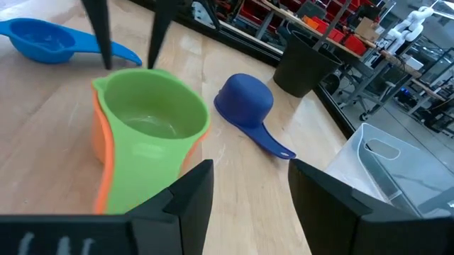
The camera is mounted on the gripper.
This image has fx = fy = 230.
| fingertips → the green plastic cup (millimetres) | 118 |
